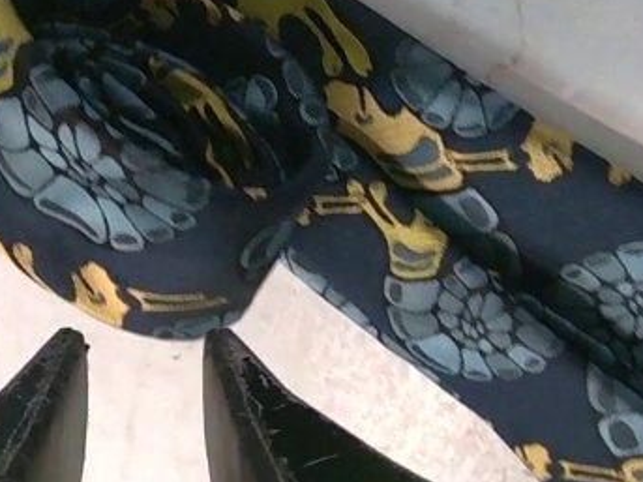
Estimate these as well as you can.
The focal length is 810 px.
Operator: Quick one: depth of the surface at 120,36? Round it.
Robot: It's about 7 inches away.
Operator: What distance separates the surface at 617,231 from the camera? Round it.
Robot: It's about 7 inches away.
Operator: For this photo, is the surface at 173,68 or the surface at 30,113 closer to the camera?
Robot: The surface at 30,113 is in front.
